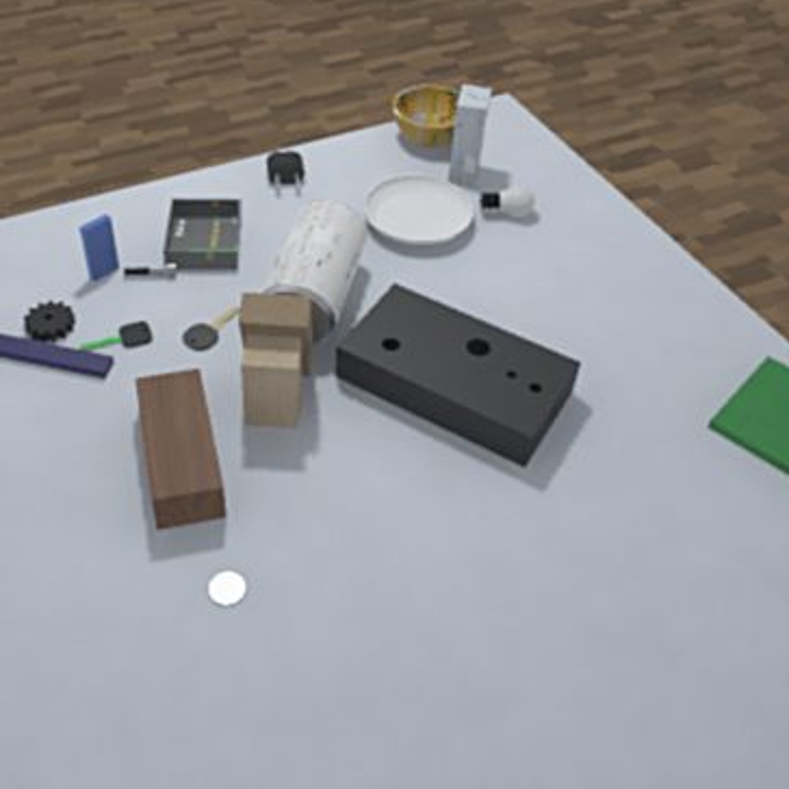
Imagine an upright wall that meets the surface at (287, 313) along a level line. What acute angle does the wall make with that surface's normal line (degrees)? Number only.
20
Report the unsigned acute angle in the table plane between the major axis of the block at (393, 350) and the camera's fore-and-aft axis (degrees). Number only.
65
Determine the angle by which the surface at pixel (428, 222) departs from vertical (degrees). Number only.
90
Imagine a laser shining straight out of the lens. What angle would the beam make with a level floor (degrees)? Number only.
48
